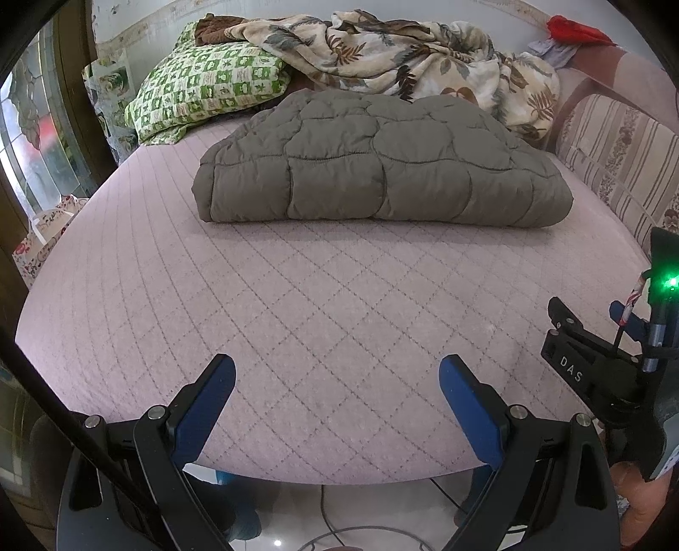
how far the point at (402, 319) from the point at (242, 128)
[inches] Use a full sentence.
Going straight from the point at (402, 319) to the point at (242, 128) covers 15.0 in.

Between the point at (242, 128) and the point at (483, 307), which is further from where the shot was taken? Use a full sentence.
Between the point at (483, 307) and the point at (242, 128), the object deeper in the scene is the point at (242, 128).

Is the point at (345, 83) nearer to the point the photo was taken from than the point at (251, 127)? True or false?
false

What's the distance between the point at (251, 127) and the point at (225, 438) in inches? Use a full sentence.
In the real scene, the point at (251, 127) and the point at (225, 438) are separated by 16.3 in, point to point.

Which object has the greater depth, the point at (175, 140) or the point at (402, 319)? Use a full sentence.
Checking the point at (175, 140) against the point at (402, 319), the farther from the camera turns out to be the point at (175, 140).

I need the actual distance from the point at (345, 83) to the point at (175, 140), not the on-screen one. [inches] Use a full sentence.
The distance of the point at (345, 83) from the point at (175, 140) is about 18.7 in.

